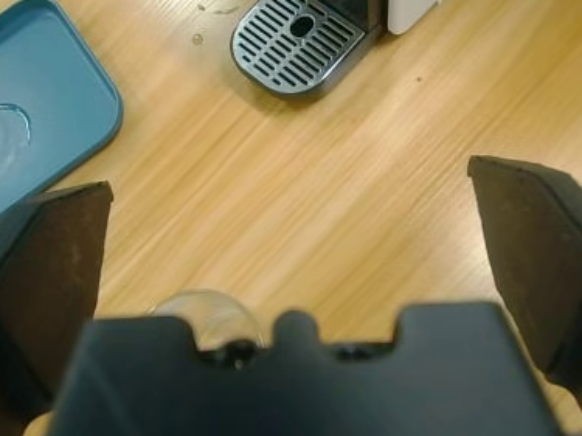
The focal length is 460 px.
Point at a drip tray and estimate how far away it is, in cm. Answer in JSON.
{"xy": [297, 45], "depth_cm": 32.8}
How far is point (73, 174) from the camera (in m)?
0.363
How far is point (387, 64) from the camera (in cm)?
34.2
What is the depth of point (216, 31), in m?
0.375
